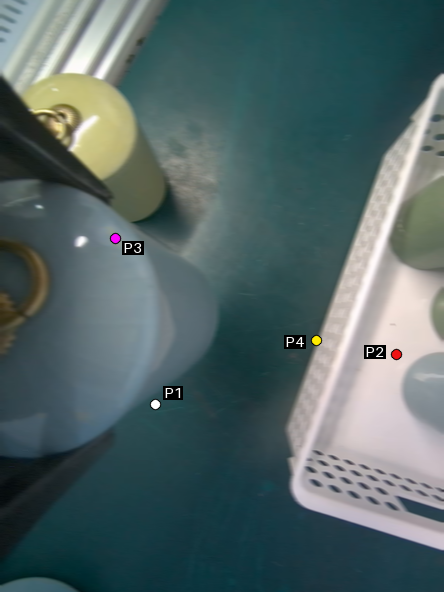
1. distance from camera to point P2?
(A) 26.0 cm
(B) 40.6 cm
(A)
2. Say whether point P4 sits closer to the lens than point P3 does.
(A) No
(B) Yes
(A)
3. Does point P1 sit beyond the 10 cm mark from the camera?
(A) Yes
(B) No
(A)
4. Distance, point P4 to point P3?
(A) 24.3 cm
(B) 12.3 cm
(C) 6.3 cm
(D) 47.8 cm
(A)
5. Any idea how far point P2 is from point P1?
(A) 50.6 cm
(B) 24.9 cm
(B)
